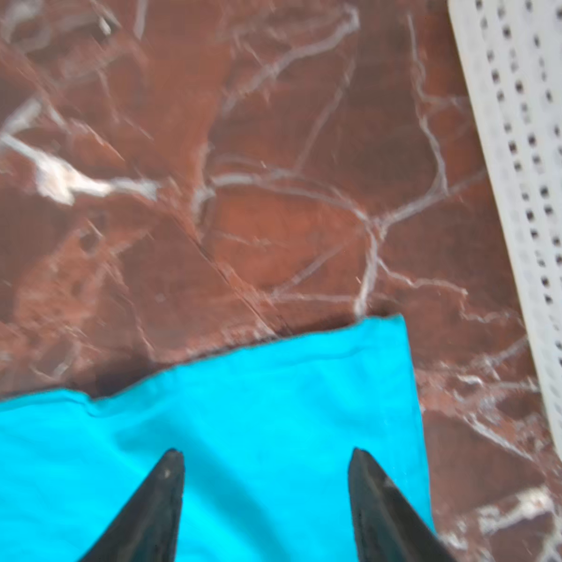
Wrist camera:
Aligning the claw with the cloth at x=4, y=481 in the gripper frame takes 14.8 cm left and 9.1 cm down.
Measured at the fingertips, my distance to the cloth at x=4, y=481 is 18.2 cm.
